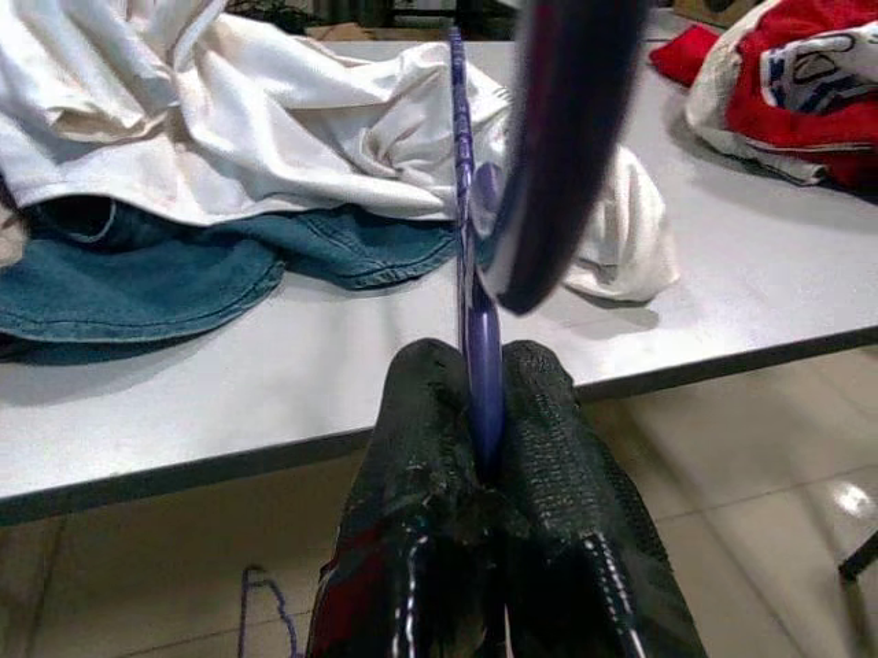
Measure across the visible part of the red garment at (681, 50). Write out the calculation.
Actual size: about 7.3 cm
Edges: (666, 76), (695, 26)
Size in the image = sqrt((695 - 666)^2 + (76 - 26)^2) = 58 px
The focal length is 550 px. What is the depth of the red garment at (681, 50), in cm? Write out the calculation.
Distance = focal length * actual size / size in the image = 550 * 7.3 / 58 = 69.2 cm
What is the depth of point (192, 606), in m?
0.835
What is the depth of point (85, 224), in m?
0.277
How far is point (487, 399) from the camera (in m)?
0.074
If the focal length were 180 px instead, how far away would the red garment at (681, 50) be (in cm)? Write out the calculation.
Distance = focal length * actual size / size in the image = 180 * 7.3 / 58 = 22.7 cm
